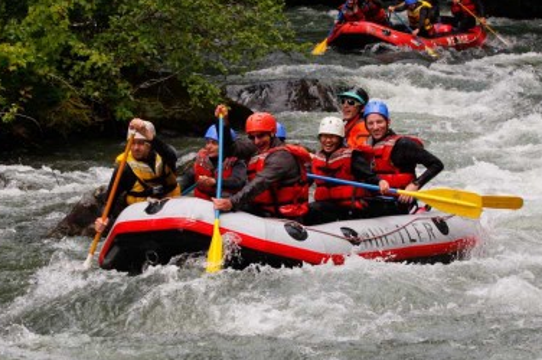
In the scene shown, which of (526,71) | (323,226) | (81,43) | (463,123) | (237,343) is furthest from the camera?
(526,71)

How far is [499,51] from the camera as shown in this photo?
126ft

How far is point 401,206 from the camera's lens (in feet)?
57.8

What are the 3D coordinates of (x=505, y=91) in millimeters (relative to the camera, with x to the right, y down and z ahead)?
(3193, -1208, 30748)

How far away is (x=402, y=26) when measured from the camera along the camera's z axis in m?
38.7

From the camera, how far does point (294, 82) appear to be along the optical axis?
3005 centimetres

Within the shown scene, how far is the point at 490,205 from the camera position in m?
16.9

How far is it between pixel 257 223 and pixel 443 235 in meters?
2.01

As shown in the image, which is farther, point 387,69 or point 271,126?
point 387,69

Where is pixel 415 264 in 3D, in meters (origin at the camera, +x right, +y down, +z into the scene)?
(1.06, 0.62, 16.46)

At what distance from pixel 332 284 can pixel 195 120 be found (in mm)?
12054

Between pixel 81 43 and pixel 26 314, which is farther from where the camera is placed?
pixel 81 43

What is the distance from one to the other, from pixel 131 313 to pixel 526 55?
945 inches

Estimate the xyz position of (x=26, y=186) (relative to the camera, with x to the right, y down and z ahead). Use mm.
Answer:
(-2392, 63, 22025)

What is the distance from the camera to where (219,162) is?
16.4 m

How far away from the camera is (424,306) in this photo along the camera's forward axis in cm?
1447

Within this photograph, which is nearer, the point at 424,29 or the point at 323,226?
the point at 323,226

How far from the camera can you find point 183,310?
14.2 m

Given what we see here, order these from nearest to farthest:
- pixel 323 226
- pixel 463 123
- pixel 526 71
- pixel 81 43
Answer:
pixel 323 226, pixel 81 43, pixel 463 123, pixel 526 71

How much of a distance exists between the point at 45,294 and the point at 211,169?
245 cm

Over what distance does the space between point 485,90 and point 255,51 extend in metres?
6.40

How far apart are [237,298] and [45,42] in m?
9.65

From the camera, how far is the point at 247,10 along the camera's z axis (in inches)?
1023
